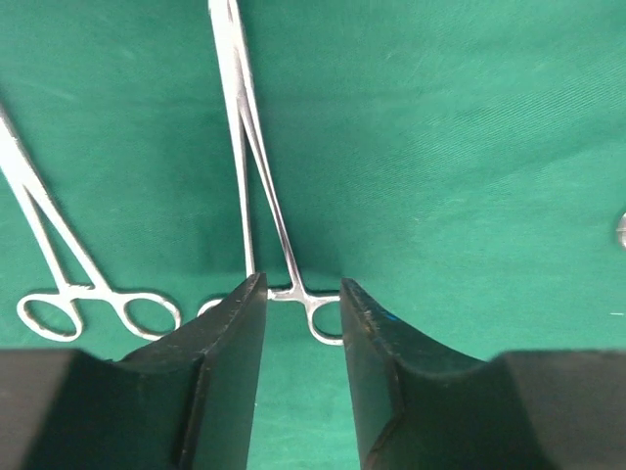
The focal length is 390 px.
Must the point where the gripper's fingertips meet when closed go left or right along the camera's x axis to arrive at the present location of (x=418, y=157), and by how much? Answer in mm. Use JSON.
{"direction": "right", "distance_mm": 38}

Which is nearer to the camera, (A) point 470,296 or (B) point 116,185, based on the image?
(B) point 116,185

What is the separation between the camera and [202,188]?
0.13 metres

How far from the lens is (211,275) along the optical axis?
158 mm

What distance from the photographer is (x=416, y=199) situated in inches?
5.21

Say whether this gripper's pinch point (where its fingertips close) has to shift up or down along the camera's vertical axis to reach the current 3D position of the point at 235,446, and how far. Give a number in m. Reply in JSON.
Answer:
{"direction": "down", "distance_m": 0.032}

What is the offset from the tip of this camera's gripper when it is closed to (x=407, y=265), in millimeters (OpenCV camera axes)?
(41, -7, 1)

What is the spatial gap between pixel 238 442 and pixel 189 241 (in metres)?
0.08

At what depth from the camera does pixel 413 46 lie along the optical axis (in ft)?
0.34

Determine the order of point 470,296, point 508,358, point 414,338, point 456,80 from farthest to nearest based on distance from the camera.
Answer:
point 470,296 → point 456,80 → point 414,338 → point 508,358

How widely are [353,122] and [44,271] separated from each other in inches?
5.63

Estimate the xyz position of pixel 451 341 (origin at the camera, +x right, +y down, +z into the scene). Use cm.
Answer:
(6.7, 4.7, 17.5)

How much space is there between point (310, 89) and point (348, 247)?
0.06 meters

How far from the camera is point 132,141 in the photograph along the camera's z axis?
125mm

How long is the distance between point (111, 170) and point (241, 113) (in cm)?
5.2

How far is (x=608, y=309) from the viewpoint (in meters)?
0.16

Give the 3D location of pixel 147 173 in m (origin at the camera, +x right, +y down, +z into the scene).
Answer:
(-0.054, -0.022, 0.132)

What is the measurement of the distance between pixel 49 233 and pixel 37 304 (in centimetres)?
4.7

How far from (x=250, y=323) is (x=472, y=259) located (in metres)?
0.09

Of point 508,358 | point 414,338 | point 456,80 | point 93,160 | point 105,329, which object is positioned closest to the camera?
point 508,358

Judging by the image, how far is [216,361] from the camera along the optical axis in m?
0.07

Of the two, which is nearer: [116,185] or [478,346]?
[116,185]

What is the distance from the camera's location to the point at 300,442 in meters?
0.24

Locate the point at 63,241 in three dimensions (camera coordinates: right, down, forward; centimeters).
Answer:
(-9.7, 0.1, 15.2)

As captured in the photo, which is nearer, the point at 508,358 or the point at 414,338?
the point at 508,358

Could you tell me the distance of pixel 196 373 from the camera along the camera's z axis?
0.199 ft

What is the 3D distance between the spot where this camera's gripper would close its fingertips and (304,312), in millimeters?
24
